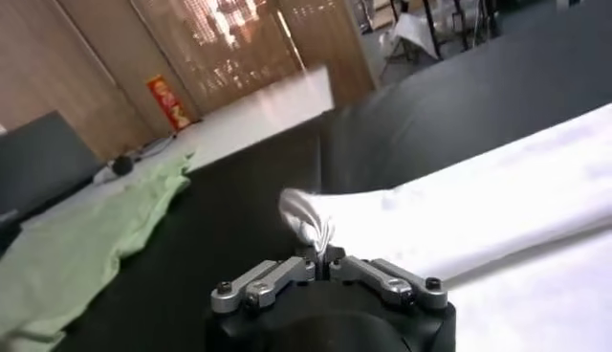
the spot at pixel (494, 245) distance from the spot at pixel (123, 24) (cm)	142.8
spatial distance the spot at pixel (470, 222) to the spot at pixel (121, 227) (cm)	56.2
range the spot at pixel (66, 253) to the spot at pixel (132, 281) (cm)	24.5
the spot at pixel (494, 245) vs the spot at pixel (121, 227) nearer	spot at pixel (494, 245)
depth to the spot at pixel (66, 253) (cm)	54.9
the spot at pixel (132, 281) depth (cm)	40.4
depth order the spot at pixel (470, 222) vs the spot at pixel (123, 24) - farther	spot at pixel (123, 24)
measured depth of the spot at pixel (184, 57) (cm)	125.2
